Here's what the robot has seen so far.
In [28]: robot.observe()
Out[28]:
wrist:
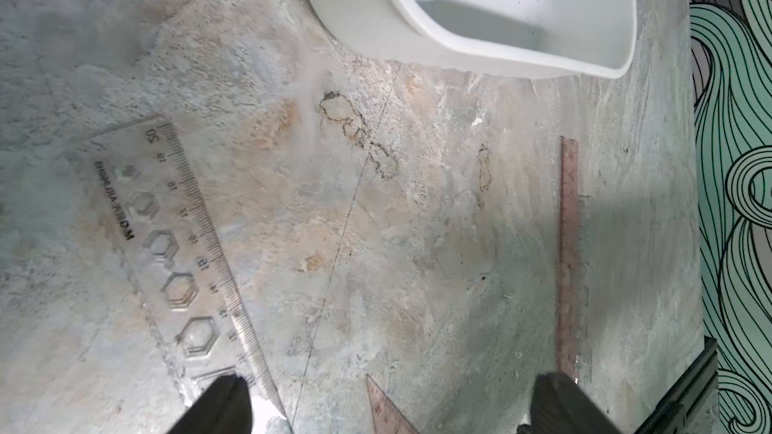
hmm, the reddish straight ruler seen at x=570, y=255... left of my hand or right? right
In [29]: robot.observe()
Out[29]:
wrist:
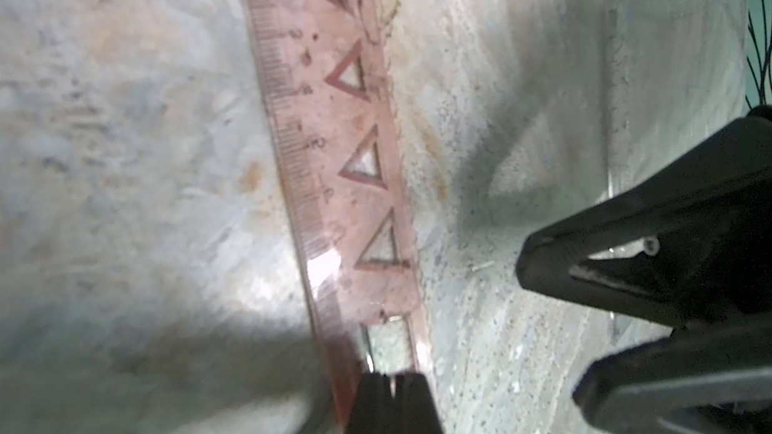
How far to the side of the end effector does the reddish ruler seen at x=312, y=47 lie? 0.6 in to the left
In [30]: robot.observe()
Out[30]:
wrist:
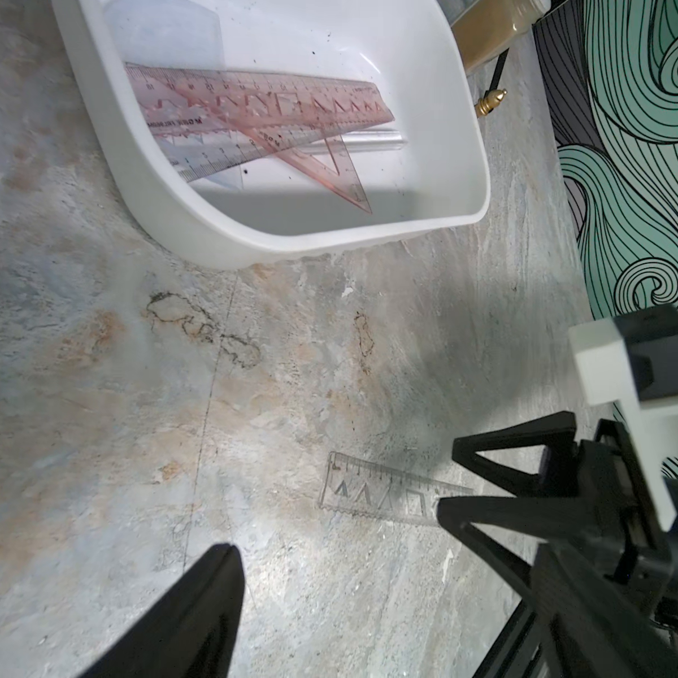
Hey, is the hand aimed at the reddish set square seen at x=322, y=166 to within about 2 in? no
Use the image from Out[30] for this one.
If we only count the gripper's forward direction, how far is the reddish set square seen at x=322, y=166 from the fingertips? 8.0 in
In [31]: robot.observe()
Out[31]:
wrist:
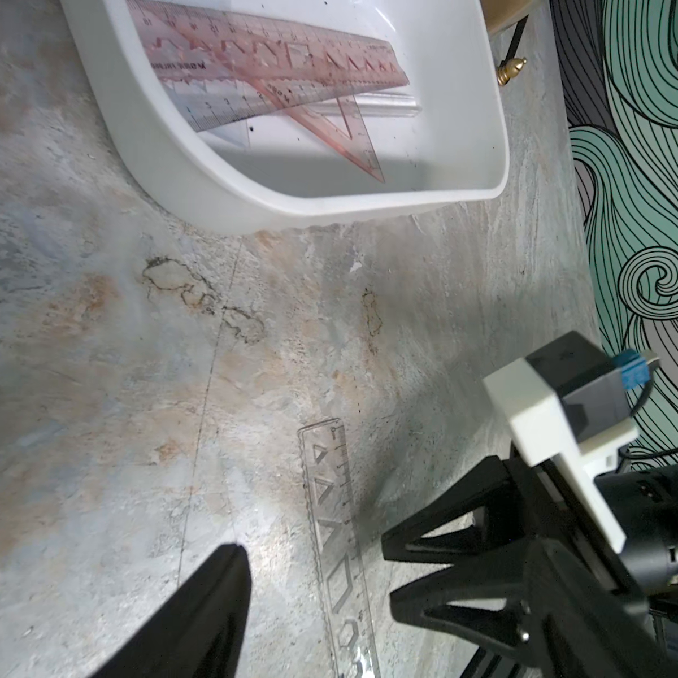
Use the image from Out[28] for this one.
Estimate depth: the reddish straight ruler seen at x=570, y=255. 13.8 in
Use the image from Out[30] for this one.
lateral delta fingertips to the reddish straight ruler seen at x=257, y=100 2.9 in to the left
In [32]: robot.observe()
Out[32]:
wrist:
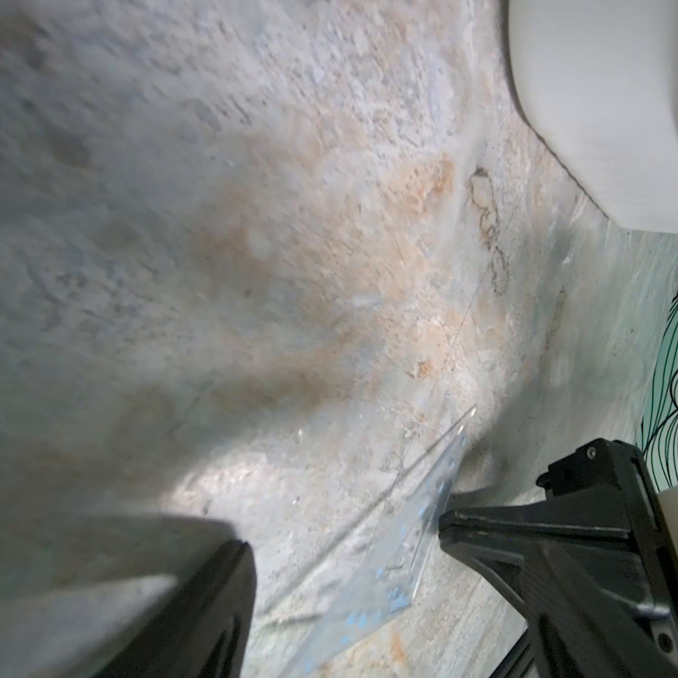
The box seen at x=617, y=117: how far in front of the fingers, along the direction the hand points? 3.4 in
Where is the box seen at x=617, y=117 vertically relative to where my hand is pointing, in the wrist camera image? 3.7 in up
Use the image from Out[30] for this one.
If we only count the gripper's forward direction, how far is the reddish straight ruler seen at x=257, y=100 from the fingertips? 7.4 in
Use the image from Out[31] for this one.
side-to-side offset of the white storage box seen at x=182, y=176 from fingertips 2.7 in to the left
